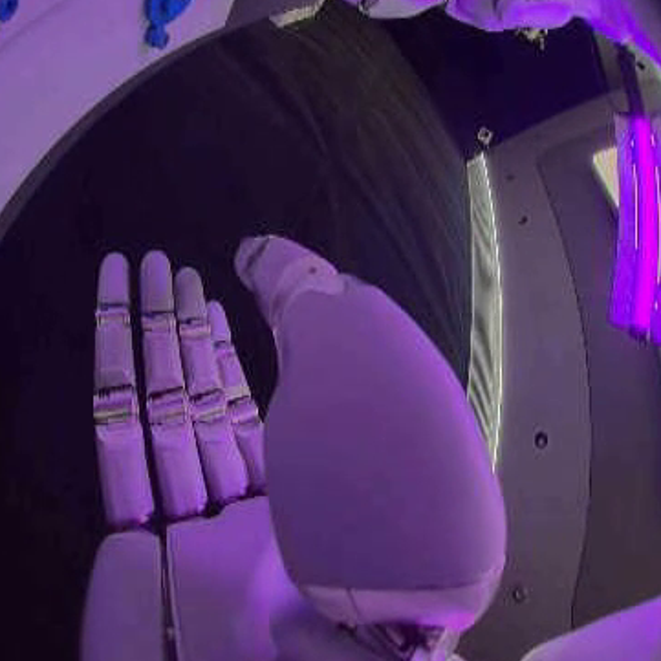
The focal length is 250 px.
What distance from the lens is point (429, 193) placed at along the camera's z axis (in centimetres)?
145.7

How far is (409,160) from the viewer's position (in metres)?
1.308

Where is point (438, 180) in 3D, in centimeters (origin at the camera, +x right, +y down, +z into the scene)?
(80.8, -87.1, 161.8)

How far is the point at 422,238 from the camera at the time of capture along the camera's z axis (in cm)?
130.9

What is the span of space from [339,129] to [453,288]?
113.5cm

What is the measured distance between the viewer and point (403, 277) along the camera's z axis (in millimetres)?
1134

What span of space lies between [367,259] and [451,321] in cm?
88.5

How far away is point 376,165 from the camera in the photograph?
3.450ft

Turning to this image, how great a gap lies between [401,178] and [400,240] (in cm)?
31.8

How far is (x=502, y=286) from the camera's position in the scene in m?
1.746

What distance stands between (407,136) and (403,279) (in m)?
0.803

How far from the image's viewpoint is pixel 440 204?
1581mm

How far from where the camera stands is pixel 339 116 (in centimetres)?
90.3

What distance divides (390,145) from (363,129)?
23.0cm

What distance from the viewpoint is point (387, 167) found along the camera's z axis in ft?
3.669

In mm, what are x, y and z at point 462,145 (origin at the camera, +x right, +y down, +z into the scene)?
(1511, -1632, 2298)

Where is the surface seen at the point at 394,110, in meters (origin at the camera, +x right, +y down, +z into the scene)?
(0.421, -1.058, 1.270)

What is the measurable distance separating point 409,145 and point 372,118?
0.371m
